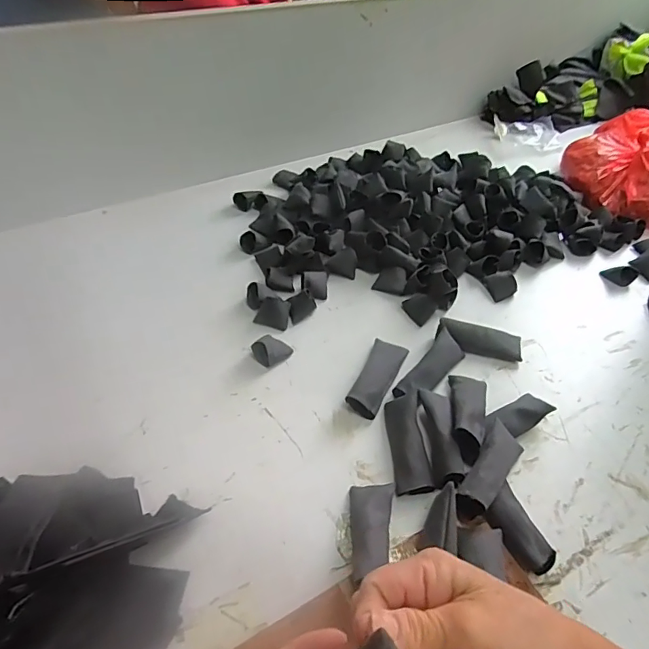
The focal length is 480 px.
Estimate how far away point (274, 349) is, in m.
0.55
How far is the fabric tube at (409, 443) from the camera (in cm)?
48.0
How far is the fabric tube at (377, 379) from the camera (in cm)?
54.3
